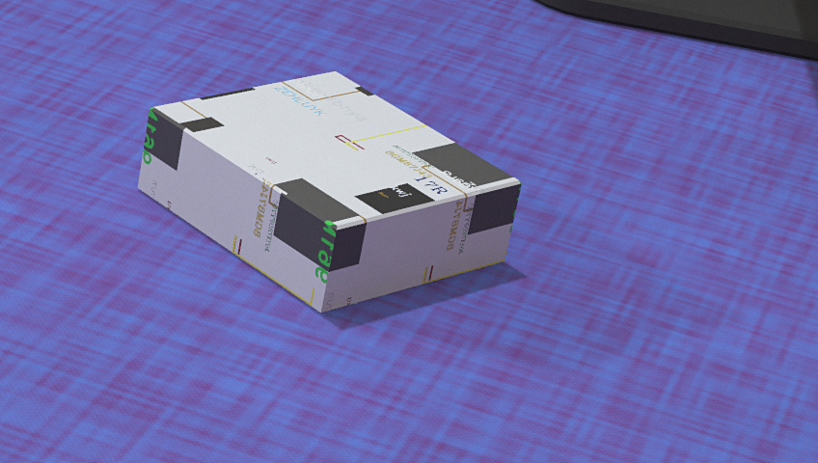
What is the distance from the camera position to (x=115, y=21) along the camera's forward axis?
0.880 metres

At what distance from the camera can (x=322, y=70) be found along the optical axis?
0.874 m

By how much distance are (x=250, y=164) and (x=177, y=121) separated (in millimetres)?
31

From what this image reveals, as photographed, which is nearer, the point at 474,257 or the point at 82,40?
the point at 474,257

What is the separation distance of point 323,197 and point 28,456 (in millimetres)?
133

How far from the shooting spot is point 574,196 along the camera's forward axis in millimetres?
821

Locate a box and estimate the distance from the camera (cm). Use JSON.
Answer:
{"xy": [328, 188], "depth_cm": 72.8}

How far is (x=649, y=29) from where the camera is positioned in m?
0.964

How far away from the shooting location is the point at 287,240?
72.3 centimetres

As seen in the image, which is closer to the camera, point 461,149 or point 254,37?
point 461,149

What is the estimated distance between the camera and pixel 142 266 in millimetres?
726

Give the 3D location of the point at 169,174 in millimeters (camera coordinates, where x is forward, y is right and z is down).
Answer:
(756, -69, -17)

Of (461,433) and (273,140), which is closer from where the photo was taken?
(461,433)

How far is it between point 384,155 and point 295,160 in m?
0.029

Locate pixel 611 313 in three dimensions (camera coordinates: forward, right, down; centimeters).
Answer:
(75.2, 5.8, 2.4)

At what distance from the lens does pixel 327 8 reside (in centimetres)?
92.6

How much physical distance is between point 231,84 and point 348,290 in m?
0.148

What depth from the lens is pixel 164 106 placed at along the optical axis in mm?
758
